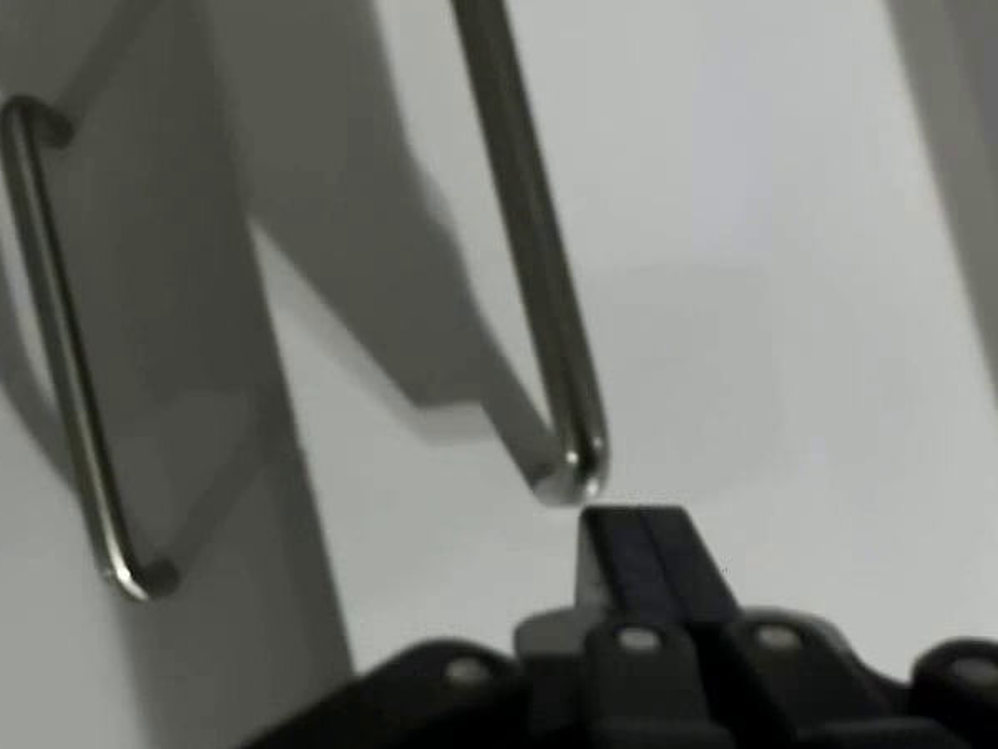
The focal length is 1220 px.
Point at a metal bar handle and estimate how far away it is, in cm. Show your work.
Location: (35, 128)
Opposite edges: (26, 97), (142, 602)
Span in pixels = sqrt((142 - 26)^2 + (602 - 97)^2) = 518 px
Real span ≈ 11.2 cm
Distance from the camera = focal length * real span / span in pixels = 1220 * 11.2 / 518 = 26.4 cm
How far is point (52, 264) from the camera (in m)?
0.261
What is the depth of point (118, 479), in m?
0.271
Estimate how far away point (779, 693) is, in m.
0.118
